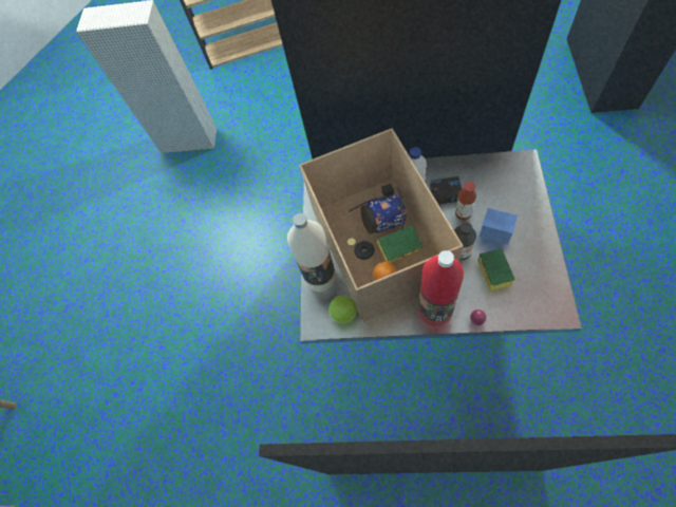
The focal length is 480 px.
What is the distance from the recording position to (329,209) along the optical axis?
1409mm

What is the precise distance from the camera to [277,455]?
0.84 metres

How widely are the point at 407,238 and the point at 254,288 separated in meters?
0.96

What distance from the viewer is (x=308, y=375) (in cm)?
182.3

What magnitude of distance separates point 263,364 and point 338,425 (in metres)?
0.37

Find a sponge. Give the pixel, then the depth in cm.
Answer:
[399,244], 123.3 cm

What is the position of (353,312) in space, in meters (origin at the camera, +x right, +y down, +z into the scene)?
(0.039, 0.148, 1.208)

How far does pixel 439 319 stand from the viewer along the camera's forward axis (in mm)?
1170

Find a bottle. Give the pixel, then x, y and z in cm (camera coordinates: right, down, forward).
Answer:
(466, 239), at (32.4, -3.6, 120.4)

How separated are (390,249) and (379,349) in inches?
28.19

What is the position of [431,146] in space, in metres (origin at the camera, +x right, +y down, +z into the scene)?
(0.333, -0.381, 1.699)

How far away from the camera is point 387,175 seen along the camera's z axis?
140.7cm

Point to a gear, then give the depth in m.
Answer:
(363, 254), 1.316 m

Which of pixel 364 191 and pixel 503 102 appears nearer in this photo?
pixel 364 191

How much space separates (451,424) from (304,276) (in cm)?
86.2

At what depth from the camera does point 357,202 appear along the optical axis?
140.9 centimetres

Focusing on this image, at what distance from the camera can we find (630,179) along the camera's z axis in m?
2.04

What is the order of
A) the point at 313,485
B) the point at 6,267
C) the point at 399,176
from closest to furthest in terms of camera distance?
the point at 399,176 → the point at 313,485 → the point at 6,267

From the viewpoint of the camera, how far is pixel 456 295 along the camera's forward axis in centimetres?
106.3

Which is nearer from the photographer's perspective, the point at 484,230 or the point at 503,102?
the point at 484,230
